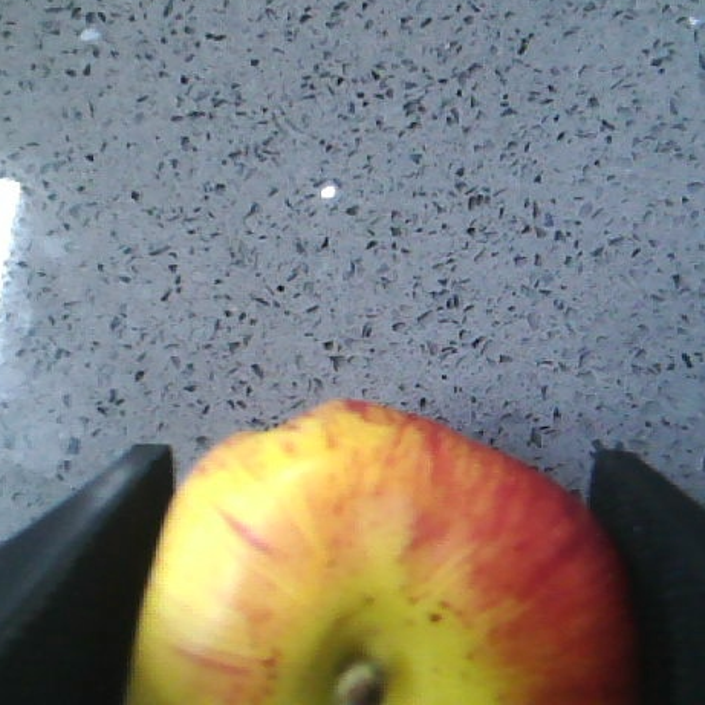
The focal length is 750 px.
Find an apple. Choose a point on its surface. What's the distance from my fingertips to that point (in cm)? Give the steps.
Where the fingertips would meet: at (389, 500), depth ≈ 12.0 cm
Apple: at (355, 555), depth ≈ 8.6 cm
Forward = object depth - fingertip depth = 8.6 - 12.0 = -3.4 cm
Right of the fingertips ≈ -0.4 cm
Down from the fingertips ≈ -0.2 cm
Total distance = sqrt(forward^2 + right^2 + down^2) = sqrt((-3.4)^2 + (-0.4)^2 + (-0.2)^2) = 3.4 cm
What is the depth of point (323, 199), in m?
0.17
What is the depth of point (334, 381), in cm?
15.7
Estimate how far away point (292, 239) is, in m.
0.16
